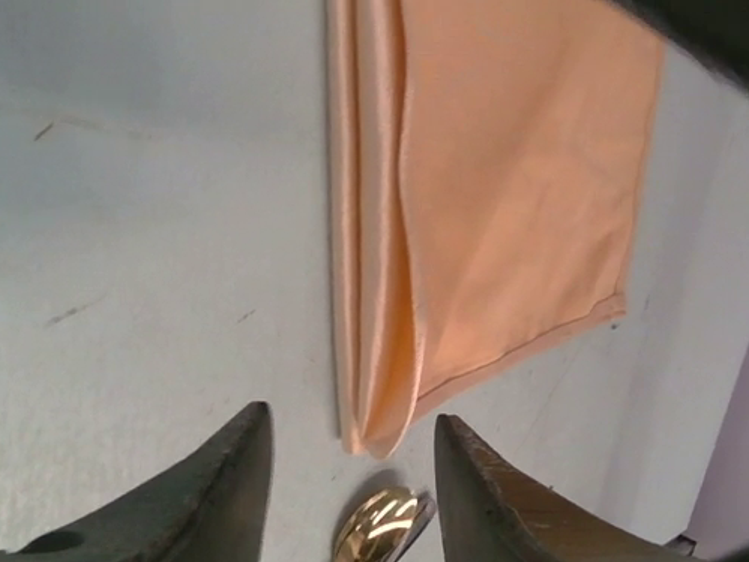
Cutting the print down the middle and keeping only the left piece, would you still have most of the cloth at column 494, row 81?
no
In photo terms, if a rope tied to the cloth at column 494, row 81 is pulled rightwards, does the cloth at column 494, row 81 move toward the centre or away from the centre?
away from the centre
